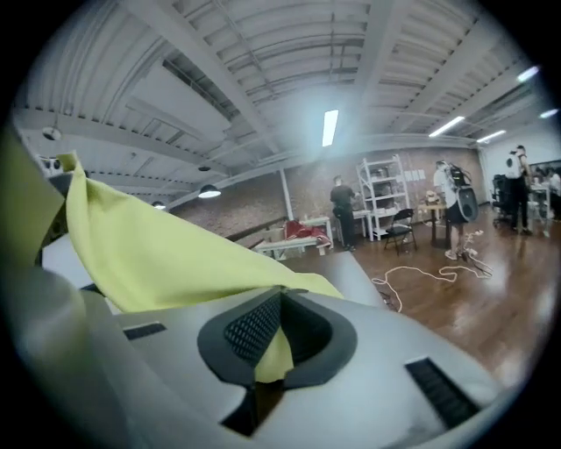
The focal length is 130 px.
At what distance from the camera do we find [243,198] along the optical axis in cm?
420.3

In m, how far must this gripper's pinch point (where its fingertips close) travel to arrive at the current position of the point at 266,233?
1.61

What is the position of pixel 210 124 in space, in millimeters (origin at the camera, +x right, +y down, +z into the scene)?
(-1053, -1483, 1607)

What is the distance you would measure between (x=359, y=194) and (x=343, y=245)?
156.0 cm

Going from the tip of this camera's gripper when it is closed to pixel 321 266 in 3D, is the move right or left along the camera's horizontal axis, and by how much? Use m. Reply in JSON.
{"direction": "right", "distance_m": 0.246}

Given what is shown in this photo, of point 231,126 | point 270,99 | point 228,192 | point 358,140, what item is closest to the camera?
point 270,99

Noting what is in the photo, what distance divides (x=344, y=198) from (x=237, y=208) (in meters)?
3.26

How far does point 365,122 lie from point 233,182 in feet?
13.85

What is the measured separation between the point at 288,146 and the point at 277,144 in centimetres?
36.5

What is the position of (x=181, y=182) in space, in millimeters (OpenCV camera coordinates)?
(-3705, -1450, 4172)

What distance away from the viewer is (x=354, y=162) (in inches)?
129.04

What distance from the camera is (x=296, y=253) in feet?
9.50

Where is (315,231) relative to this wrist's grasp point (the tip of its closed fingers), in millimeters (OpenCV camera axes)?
(414, 57, 1402)

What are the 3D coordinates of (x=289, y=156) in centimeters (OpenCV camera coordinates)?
(26.1, -177.8, 339.6)

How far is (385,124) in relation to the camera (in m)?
2.50

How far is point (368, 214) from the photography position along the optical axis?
9.196 ft

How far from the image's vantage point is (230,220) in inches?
173.35

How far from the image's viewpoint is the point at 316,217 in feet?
12.12

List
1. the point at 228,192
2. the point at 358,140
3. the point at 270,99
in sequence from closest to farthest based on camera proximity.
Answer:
the point at 270,99, the point at 358,140, the point at 228,192

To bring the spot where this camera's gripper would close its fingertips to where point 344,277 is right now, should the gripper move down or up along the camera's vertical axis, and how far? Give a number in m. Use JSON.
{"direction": "down", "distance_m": 0.206}

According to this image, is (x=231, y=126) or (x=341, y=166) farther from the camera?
(x=341, y=166)

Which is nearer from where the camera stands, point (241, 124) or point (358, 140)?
point (241, 124)

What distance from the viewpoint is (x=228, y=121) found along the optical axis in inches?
66.26

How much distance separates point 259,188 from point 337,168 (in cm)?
238.8

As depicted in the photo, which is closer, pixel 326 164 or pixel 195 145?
pixel 195 145

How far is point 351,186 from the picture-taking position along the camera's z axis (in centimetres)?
337.2

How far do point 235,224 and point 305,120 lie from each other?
3659 mm
